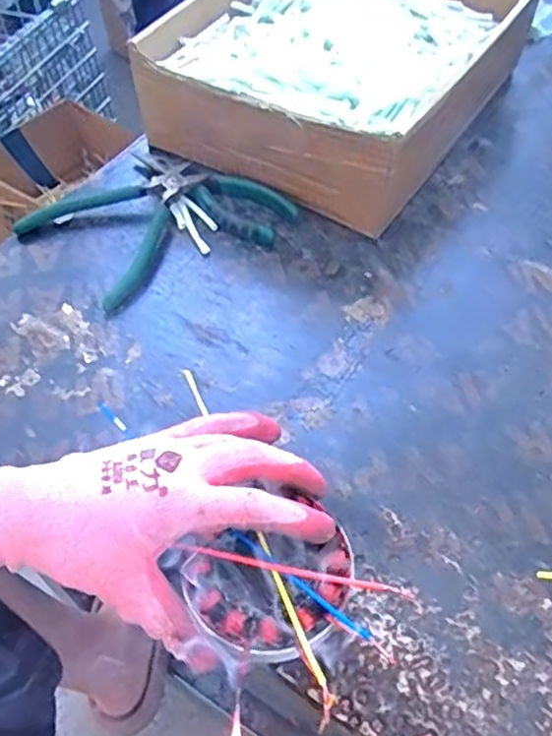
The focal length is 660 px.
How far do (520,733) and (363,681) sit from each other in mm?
77

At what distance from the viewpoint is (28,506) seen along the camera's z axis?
30.0 cm

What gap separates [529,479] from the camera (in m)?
0.400

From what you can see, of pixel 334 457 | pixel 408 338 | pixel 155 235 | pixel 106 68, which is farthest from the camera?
pixel 106 68

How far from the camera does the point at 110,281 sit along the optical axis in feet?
1.617

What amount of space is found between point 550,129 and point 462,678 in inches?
20.02

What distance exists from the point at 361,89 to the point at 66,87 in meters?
0.940

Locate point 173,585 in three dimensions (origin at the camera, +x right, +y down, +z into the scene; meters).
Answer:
(-0.049, 0.105, 0.313)

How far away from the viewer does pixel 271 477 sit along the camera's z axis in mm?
342

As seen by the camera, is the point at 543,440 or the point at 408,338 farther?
the point at 408,338

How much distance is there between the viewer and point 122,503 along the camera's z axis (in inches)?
11.87

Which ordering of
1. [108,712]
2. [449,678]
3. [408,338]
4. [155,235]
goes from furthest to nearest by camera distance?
[108,712] → [155,235] → [408,338] → [449,678]

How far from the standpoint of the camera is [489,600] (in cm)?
35.2

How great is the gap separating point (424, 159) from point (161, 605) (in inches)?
15.14

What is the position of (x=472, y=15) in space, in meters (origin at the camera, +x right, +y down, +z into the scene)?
(0.190, -0.341, 0.653)

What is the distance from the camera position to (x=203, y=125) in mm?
544

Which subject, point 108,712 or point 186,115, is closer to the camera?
point 186,115

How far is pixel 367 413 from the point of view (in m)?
0.429

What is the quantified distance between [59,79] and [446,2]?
32.85 inches

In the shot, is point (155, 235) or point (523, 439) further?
point (155, 235)

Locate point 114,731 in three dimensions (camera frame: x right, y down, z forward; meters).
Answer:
(-0.166, 0.374, 0.661)

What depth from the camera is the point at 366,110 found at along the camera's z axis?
0.512 metres

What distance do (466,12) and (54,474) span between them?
1.964 feet
